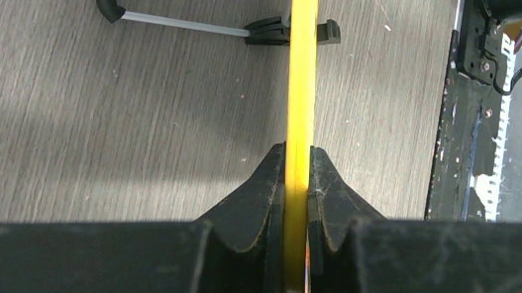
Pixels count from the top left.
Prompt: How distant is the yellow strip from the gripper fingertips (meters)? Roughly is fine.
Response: 0.05m

